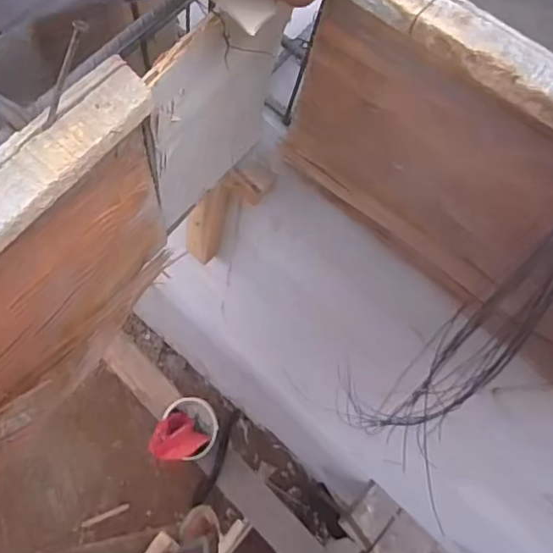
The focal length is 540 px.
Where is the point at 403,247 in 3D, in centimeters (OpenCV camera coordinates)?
(12.2, -3.6, 55.5)

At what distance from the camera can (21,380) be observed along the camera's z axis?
1.521ft

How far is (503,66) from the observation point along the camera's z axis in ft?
0.984

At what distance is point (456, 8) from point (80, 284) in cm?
34.5

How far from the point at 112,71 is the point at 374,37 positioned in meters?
0.198

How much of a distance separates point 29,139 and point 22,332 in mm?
200

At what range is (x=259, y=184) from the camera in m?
0.649

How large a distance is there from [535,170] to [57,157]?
0.310 m

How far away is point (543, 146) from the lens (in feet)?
1.148

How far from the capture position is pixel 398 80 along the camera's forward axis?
1.271 ft

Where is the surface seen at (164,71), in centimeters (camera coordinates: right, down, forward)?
(-6.7, -12.2, 29.6)

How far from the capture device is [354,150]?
48.6 centimetres

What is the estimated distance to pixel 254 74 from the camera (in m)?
0.439

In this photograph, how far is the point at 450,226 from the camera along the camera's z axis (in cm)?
49.4

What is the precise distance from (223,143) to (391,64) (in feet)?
0.678

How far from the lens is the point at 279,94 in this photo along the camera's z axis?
1.902 ft

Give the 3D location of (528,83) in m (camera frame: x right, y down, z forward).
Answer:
(0.139, -0.110, 0.300)
